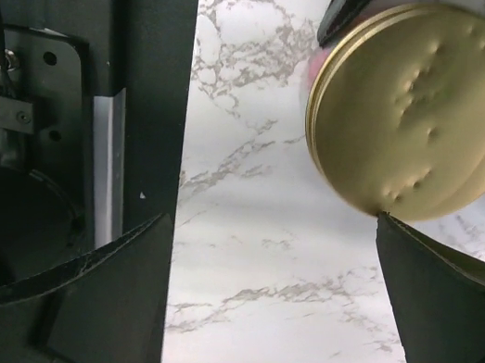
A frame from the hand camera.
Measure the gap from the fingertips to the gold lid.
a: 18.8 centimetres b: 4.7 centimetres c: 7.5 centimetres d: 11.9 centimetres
c
